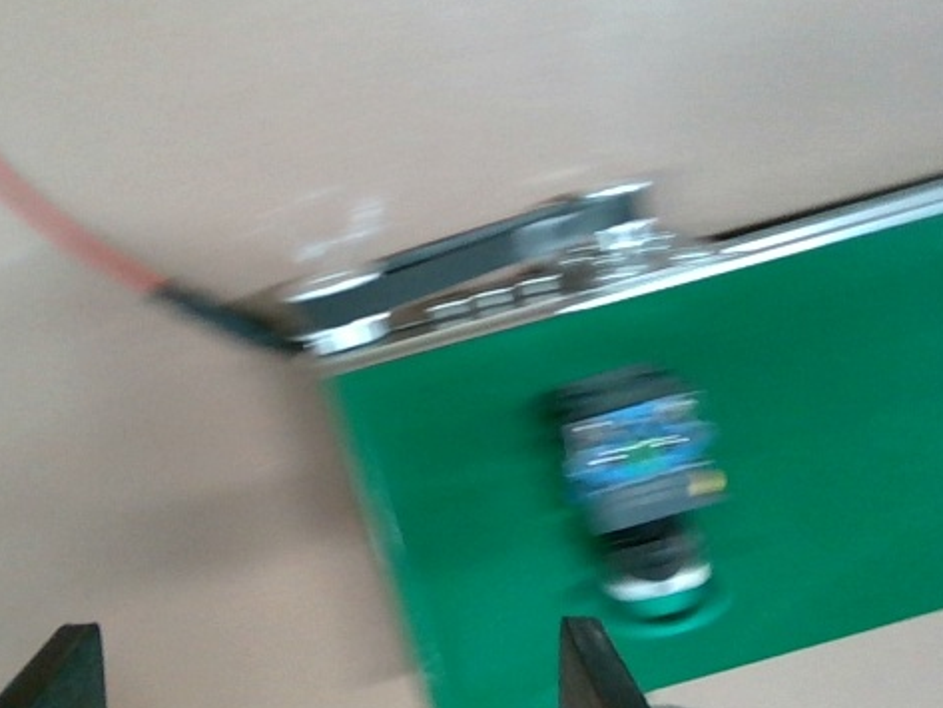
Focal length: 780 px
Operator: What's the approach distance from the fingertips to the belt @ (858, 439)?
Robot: 9.4 centimeters
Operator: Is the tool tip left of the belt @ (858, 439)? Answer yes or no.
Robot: yes
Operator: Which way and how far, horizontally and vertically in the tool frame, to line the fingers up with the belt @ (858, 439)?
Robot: right by 16.8 centimeters, then up by 2.3 centimeters
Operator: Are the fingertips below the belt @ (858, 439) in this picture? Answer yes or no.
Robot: yes
